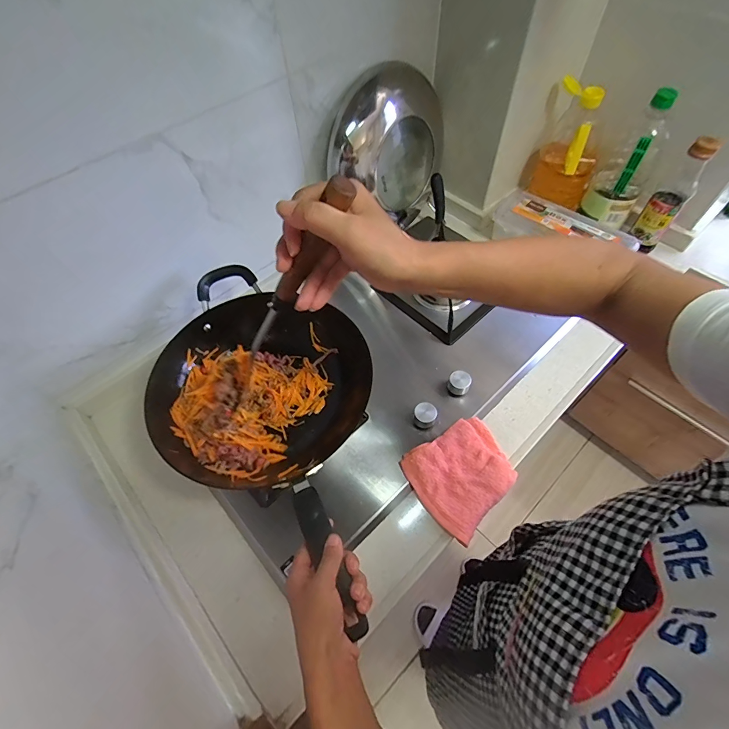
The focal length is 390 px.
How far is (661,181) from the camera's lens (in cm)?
74.0

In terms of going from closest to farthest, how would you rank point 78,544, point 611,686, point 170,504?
point 611,686
point 78,544
point 170,504

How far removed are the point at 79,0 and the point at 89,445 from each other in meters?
0.569

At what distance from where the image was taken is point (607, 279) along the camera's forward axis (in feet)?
1.083

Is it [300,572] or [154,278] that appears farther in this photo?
[154,278]

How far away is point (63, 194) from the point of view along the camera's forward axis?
0.522 m

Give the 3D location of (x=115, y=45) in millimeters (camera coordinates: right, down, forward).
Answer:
(-284, -364, 442)

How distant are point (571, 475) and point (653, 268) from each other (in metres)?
1.454

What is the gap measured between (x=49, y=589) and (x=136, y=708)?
0.124 m

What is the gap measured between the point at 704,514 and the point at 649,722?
115 millimetres

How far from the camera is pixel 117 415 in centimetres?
65.7

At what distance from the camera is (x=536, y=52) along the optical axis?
2.394 feet

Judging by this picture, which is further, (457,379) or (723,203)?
(723,203)

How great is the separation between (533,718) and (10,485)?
0.489 m

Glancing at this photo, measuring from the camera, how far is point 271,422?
598 mm

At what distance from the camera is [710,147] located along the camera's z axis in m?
0.649

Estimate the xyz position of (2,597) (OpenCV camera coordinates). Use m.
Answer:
(-0.266, 0.171, 0.285)

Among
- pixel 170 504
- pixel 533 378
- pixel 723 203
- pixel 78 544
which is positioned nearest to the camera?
pixel 78 544

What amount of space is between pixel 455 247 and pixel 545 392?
480mm

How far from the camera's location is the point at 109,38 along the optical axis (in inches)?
17.12

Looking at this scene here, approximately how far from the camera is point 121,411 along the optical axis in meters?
0.662

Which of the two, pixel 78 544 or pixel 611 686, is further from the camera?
pixel 78 544

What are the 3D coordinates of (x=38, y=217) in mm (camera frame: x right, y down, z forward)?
(-434, -196, 517)
